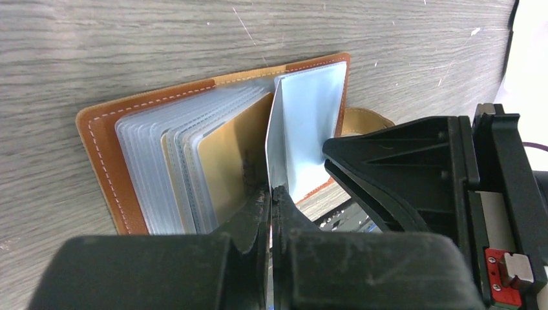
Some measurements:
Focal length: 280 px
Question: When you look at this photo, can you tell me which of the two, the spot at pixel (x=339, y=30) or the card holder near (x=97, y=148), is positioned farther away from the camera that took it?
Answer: The farther one is the spot at pixel (x=339, y=30).

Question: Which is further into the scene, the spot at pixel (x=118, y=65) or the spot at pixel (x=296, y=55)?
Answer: The spot at pixel (x=296, y=55) lies farther out.

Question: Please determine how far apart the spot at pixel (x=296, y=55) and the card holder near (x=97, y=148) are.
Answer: Estimated: 0.111m.

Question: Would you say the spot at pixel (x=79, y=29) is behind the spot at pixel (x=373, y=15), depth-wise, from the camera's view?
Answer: no

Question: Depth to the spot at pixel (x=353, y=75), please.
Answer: It's roughly 0.204m from the lens.

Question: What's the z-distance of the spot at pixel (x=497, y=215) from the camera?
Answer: 0.111m from the camera.

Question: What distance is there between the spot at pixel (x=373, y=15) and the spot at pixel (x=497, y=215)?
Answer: I'd say 0.149m.

